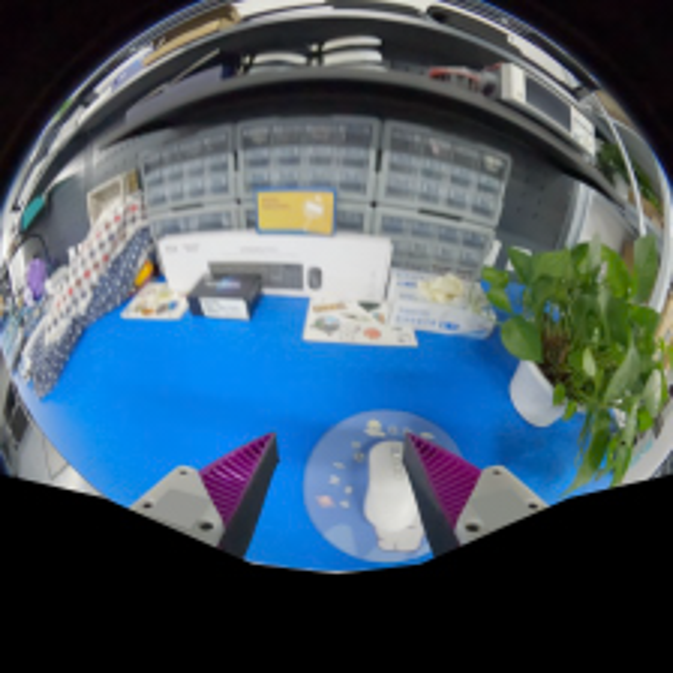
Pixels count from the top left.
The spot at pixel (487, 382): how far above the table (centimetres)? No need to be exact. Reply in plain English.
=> Its height is 0 centimeters.
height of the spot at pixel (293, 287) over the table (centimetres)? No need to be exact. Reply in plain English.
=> It's 2 centimeters up.
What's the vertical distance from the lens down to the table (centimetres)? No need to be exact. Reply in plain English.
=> It's 32 centimeters up.
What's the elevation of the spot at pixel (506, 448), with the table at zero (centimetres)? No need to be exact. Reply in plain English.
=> It's 0 centimeters up.
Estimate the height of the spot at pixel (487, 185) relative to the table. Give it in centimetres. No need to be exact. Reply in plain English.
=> It's 29 centimeters up.
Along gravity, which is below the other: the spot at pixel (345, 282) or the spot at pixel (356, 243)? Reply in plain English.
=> The spot at pixel (345, 282) is lower.
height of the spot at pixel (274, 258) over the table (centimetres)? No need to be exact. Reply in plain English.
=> It's 9 centimeters up.
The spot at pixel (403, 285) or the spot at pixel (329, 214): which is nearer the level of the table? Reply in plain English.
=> The spot at pixel (403, 285) is lower.
